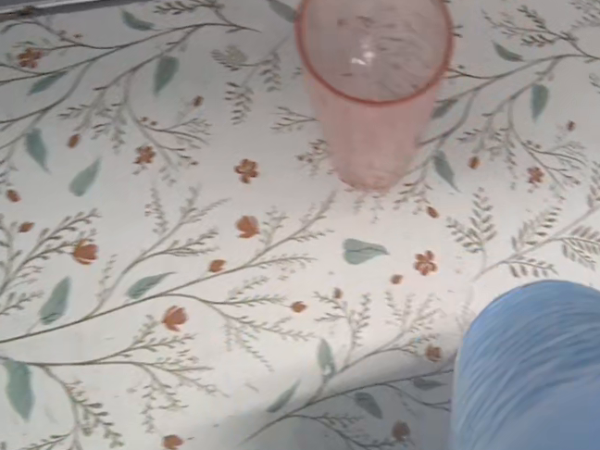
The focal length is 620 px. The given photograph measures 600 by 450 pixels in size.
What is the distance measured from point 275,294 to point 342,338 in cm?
5.3

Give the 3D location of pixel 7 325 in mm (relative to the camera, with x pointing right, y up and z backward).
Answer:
(-179, -63, -450)

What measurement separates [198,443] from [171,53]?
0.872ft

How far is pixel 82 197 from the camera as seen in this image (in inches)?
18.68

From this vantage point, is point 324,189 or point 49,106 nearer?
point 324,189

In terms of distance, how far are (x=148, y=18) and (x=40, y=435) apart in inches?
11.22

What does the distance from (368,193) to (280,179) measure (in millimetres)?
64

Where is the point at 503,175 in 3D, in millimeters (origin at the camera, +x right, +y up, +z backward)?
(154, 34, -451)

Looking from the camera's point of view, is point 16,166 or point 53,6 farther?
point 53,6

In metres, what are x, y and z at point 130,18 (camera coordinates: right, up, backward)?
(-0.119, 0.142, -0.517)

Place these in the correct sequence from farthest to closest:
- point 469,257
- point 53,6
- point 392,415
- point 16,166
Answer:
point 53,6, point 16,166, point 469,257, point 392,415

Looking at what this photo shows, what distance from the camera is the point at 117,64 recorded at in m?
0.506

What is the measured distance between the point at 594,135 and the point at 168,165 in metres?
0.318

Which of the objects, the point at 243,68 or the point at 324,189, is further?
the point at 243,68

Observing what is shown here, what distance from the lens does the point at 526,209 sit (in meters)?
0.441

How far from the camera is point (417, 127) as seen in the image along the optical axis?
1.198 feet

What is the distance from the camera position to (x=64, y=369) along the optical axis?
43.7cm

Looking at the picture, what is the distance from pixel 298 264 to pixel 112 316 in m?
0.123

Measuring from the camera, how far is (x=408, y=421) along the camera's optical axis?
0.403 metres

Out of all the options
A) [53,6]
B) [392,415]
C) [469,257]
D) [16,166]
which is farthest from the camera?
[53,6]

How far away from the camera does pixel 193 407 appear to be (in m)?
0.421

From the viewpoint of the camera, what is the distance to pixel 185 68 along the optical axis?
0.500 metres

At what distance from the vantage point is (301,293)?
17.24 inches
